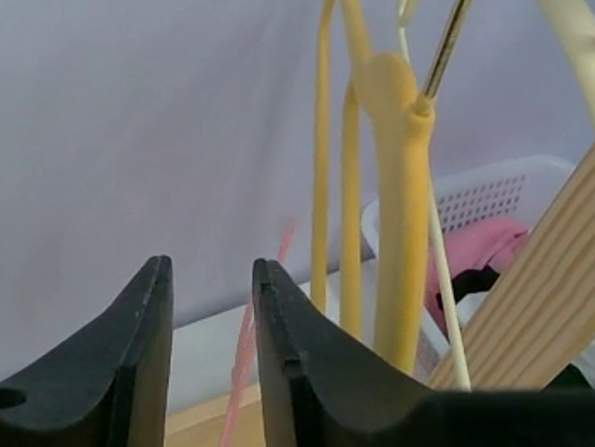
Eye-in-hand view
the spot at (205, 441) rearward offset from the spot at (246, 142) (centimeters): 9
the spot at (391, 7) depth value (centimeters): 46
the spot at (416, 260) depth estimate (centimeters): 14
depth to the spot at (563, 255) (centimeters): 30
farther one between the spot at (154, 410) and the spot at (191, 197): spot at (191, 197)
